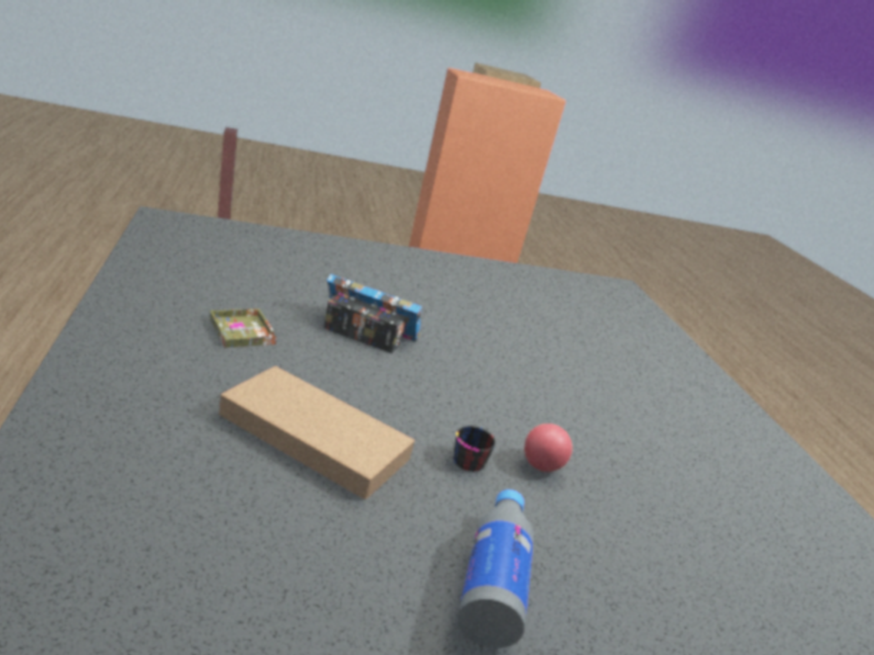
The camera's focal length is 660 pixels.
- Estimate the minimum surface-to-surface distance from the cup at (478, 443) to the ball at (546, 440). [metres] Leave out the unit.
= 0.04
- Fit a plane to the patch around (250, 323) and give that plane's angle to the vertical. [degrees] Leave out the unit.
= 89
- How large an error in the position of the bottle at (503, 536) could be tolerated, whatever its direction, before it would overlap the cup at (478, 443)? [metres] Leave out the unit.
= 0.07
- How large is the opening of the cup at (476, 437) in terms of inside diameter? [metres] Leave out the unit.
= 0.05
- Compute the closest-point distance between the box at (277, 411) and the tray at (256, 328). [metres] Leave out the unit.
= 0.10
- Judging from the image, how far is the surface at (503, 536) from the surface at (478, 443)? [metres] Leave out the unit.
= 0.21
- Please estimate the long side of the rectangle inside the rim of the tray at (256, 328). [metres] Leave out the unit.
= 0.08
